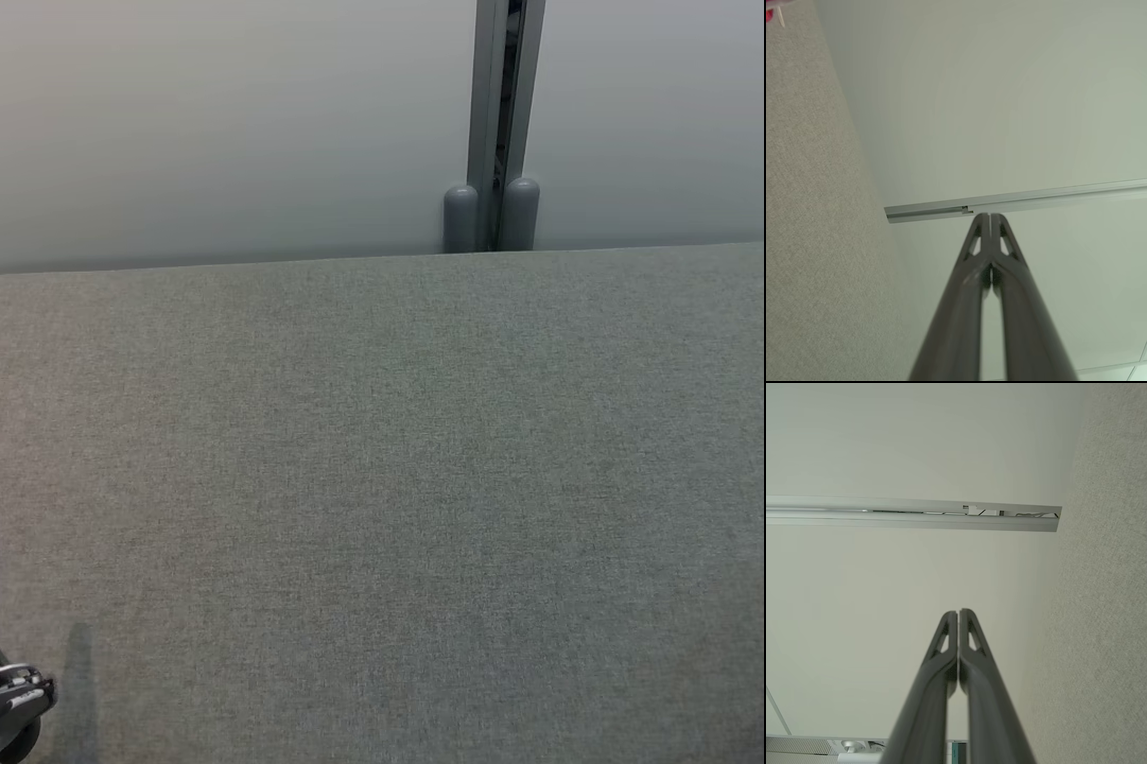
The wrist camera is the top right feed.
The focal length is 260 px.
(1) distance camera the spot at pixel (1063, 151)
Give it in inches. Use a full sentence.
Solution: The estimated depth of the spot at pixel (1063, 151) from the camera is 26.8 inches.
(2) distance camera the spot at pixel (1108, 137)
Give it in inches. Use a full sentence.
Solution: The estimated depth of the spot at pixel (1108, 137) from the camera is 25.7 inches.
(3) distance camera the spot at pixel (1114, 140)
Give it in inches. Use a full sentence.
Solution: The estimated depth of the spot at pixel (1114, 140) from the camera is 25.8 inches.
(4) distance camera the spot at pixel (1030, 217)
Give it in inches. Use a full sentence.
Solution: The estimated depth of the spot at pixel (1030, 217) from the camera is 31.0 inches.
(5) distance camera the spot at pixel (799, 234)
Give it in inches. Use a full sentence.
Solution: The estimated depth of the spot at pixel (799, 234) from the camera is 9.0 inches.
